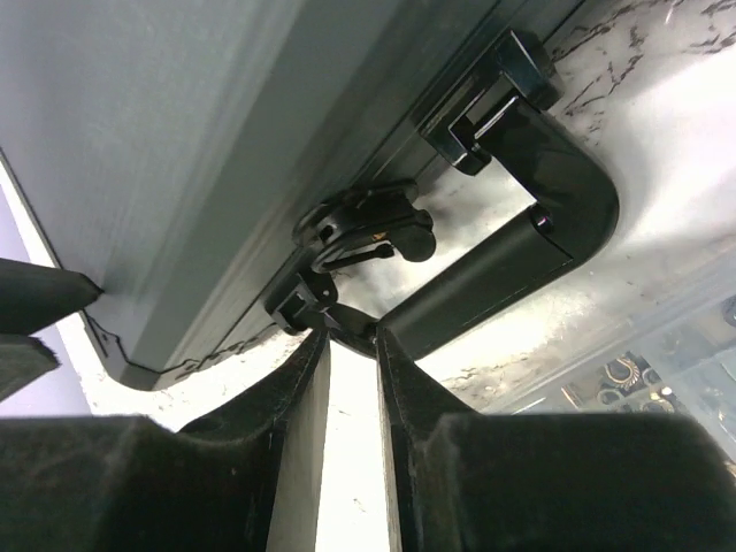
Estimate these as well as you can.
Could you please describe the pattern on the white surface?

dark, marble-like veins

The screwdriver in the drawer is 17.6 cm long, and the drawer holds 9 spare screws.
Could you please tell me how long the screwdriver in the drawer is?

17.6 cm

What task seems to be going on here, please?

gripping part of a black case

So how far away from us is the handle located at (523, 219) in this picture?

Roughly 0.146 m.

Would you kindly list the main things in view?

dark case with handle, clear container with small metal parts, marbled surface, black gripper

